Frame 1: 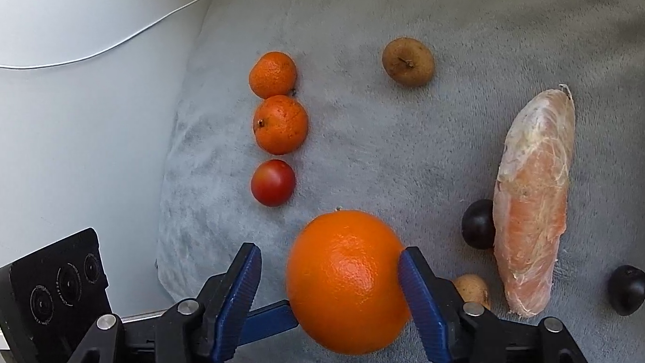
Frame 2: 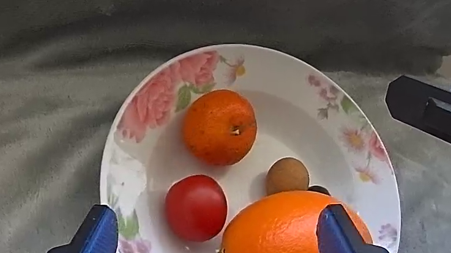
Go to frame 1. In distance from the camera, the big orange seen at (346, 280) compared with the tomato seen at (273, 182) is closer.
